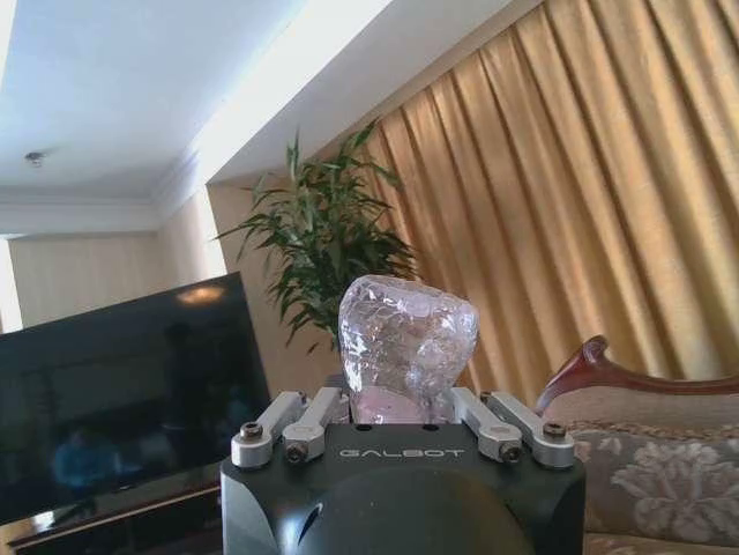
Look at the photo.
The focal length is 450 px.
<question>I'd like to know the distance between the surface at (525, 50) and the surface at (552, 80).</question>
<answer>0.21 m</answer>
<question>Estimate how far from the lens the surface at (552, 80) is.</question>
<answer>2.05 m</answer>
<question>Between the surface at (32, 356) and the surface at (700, 63), what's closest to the camera?</question>
<answer>the surface at (700, 63)</answer>
<question>What's nearer the camera in this picture, the surface at (341, 79) or the surface at (226, 195)?</question>
<answer>the surface at (341, 79)</answer>
<question>I'm checking: the surface at (624, 29) further than 1 m from the camera?</question>
<answer>yes</answer>
<question>Compute the depth of the surface at (525, 50) in camera coordinates.</question>
<answer>2.13 m</answer>
<question>how far the surface at (700, 63) from the surface at (226, 195)</question>
<answer>2.43 m</answer>
